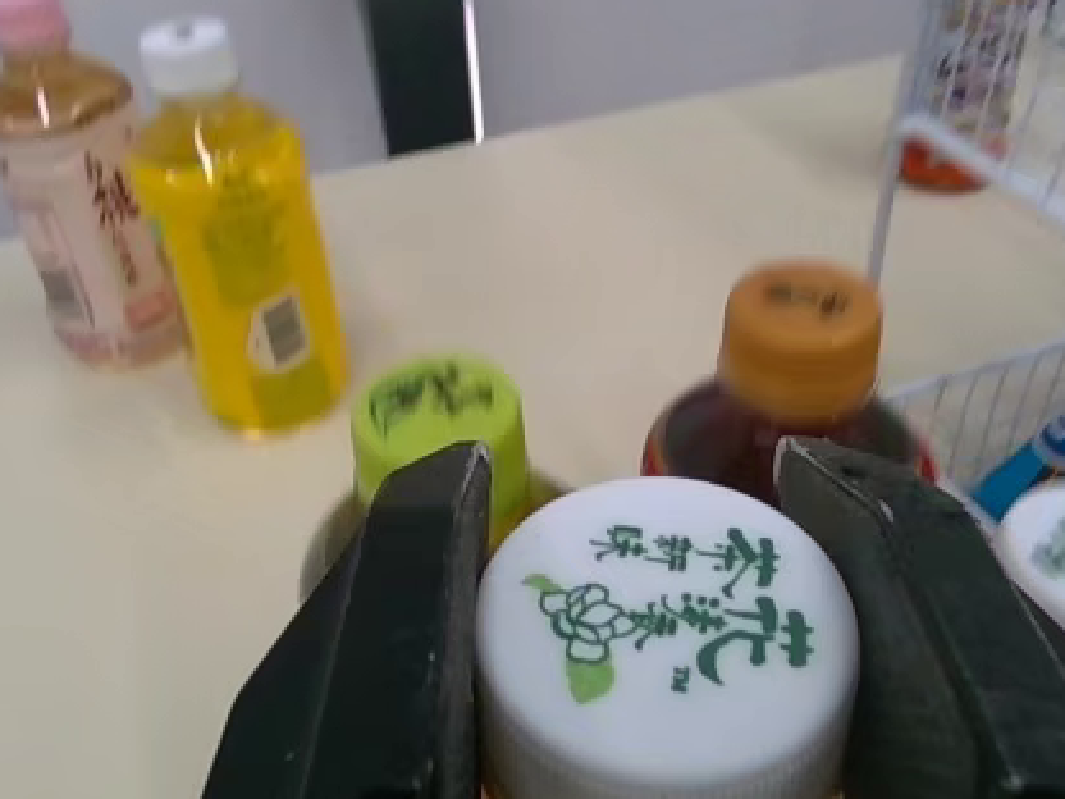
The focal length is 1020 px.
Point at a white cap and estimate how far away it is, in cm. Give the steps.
Pixel: (666, 631)
Opposite edges: (482, 696), (851, 696)
Size in the image = 851 - 482 = 369 px
Actual size ~ 2.7 cm
Depth = focal length * actual size / size in the image = 1020 * 2.7 / 369 = 7.5 cm
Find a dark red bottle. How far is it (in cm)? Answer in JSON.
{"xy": [797, 359], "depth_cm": 18.8}
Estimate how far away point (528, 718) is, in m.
0.073
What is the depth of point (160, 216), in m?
0.350
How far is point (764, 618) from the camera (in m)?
0.077
